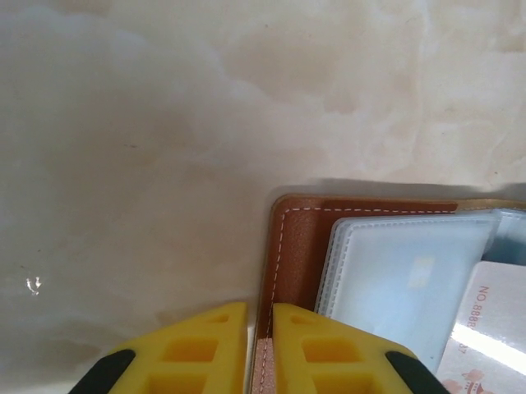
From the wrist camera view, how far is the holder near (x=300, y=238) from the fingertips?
2.7 centimetres
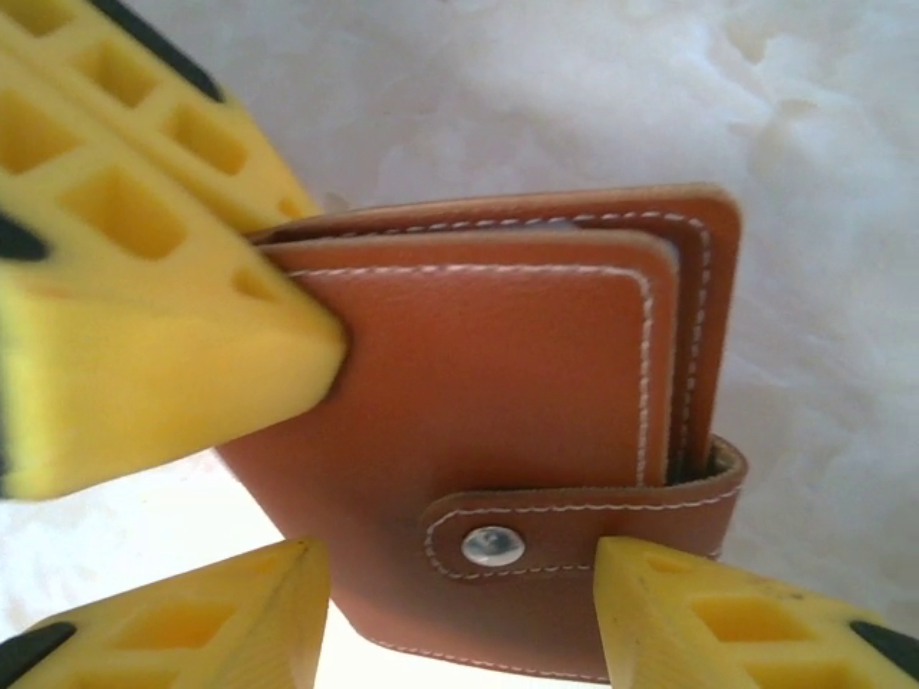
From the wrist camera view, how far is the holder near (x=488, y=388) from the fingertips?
3.6 centimetres
